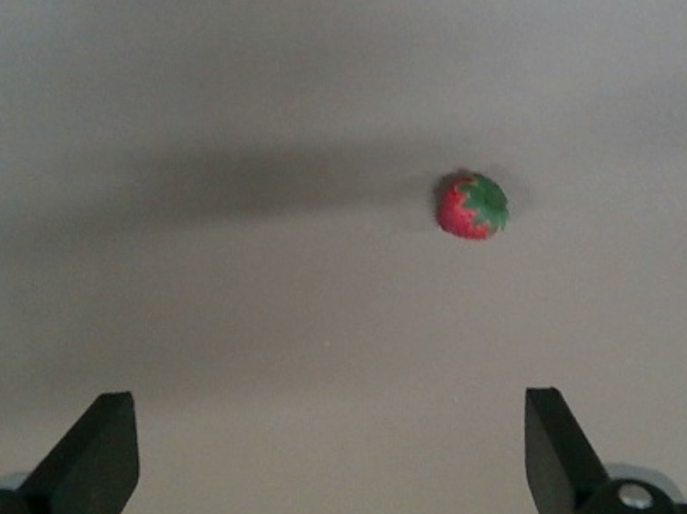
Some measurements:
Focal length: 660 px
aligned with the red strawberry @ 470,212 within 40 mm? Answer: Nope.
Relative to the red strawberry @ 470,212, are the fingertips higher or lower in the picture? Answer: The fingertips are lower in the picture.
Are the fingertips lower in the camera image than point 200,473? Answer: Nope.
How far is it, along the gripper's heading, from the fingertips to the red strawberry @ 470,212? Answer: 16.5 cm or so.
